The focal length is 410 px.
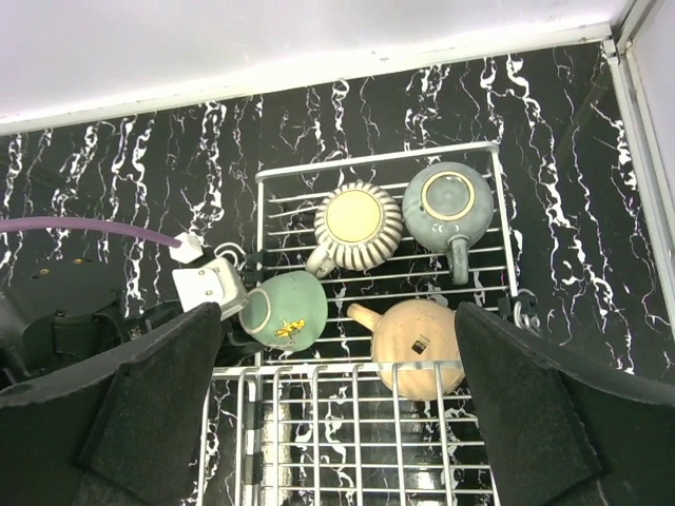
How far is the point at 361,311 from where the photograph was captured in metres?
0.448

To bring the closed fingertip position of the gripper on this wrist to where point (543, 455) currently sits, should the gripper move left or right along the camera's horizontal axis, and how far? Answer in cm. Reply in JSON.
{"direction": "right", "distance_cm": 4.4}

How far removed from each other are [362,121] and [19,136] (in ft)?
2.127

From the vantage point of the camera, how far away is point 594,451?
0.222ft

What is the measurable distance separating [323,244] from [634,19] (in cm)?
53.1

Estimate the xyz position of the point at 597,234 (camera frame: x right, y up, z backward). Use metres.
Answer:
(0.317, 0.028, -0.507)

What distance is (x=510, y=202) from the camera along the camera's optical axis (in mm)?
540

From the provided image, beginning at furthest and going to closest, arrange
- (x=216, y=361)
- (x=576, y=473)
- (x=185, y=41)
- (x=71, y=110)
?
(x=71, y=110)
(x=185, y=41)
(x=216, y=361)
(x=576, y=473)

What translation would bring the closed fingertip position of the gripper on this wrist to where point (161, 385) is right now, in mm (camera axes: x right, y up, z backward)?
(-42, -12, 49)

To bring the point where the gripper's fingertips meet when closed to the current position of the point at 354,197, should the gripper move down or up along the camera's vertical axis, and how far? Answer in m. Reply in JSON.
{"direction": "up", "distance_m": 0.085}

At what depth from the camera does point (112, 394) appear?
79mm

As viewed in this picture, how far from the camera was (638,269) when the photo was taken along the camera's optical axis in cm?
48.7

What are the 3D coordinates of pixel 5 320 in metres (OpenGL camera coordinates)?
(-0.219, -0.041, -0.266)

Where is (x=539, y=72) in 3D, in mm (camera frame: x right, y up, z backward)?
(281, 263, -581)

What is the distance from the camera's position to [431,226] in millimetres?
426

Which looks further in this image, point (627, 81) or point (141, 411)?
point (627, 81)

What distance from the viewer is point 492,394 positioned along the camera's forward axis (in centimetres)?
11.3

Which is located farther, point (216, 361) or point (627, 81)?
point (627, 81)

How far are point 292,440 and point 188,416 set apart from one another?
17.46 inches

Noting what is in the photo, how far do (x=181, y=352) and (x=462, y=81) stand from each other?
1.993 feet

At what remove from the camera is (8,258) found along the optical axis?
690 millimetres

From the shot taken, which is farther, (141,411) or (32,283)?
(32,283)

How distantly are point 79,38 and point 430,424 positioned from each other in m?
0.721

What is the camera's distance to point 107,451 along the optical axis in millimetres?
77

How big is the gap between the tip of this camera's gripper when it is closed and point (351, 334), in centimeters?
39.6

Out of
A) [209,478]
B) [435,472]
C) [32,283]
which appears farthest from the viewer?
[209,478]

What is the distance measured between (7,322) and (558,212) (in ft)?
1.858
